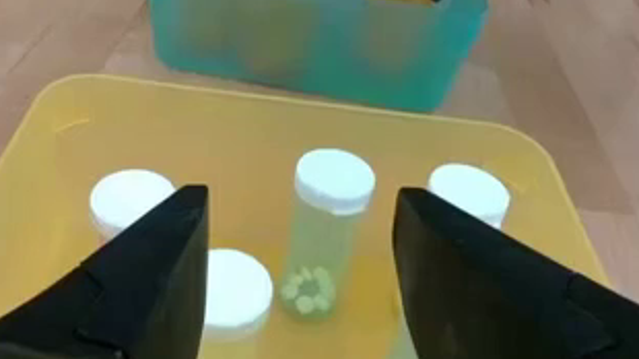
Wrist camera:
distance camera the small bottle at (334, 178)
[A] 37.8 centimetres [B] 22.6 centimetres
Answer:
[B] 22.6 centimetres
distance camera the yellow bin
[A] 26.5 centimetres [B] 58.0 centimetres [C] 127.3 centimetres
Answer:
[A] 26.5 centimetres
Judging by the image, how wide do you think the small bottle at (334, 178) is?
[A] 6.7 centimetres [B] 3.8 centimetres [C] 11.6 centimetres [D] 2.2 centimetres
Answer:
[D] 2.2 centimetres
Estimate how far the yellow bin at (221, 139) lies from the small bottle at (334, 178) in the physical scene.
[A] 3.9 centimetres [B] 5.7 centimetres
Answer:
[B] 5.7 centimetres
